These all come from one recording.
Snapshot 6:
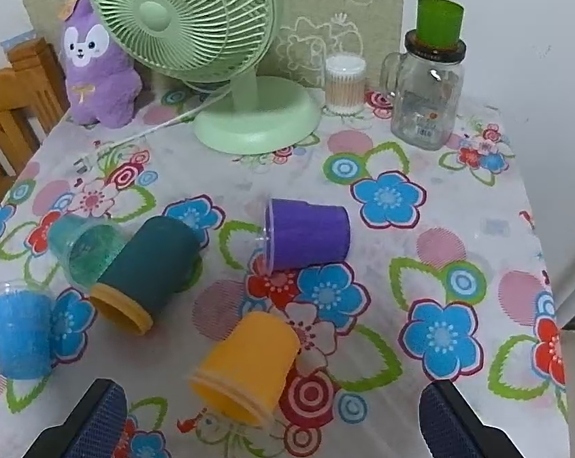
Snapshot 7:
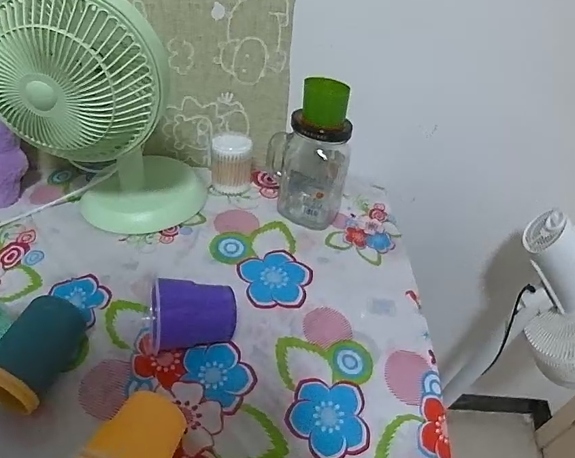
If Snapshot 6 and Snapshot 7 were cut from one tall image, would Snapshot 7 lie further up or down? up
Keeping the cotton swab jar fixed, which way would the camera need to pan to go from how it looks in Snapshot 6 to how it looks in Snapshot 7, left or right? right
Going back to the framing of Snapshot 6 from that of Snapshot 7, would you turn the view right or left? left
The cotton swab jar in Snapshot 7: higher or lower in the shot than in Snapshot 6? lower
